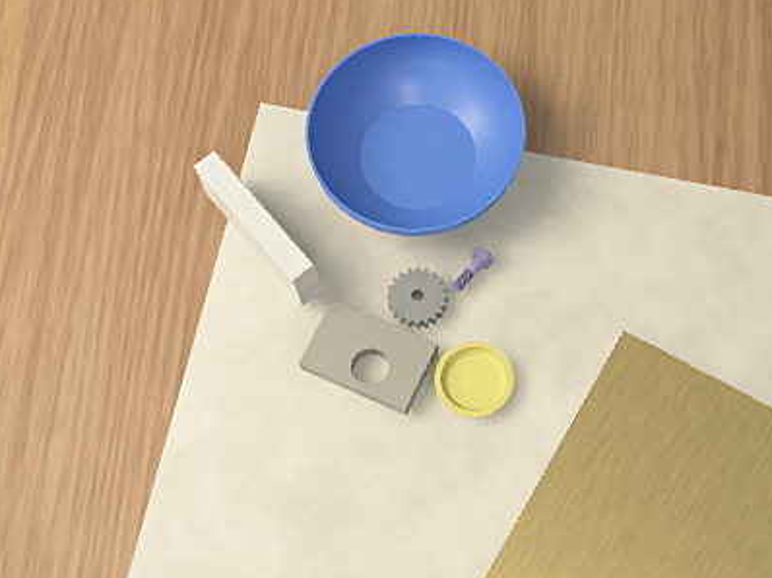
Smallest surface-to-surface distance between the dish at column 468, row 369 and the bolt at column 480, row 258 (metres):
0.04
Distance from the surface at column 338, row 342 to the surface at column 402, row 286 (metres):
0.06
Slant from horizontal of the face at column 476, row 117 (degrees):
31
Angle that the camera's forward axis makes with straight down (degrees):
21
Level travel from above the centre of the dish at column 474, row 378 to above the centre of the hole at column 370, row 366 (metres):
0.07
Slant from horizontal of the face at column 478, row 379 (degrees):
0
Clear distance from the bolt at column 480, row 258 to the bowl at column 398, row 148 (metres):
0.02
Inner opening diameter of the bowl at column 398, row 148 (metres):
0.15
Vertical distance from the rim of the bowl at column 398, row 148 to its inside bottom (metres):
0.04
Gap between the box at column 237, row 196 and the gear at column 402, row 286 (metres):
0.05
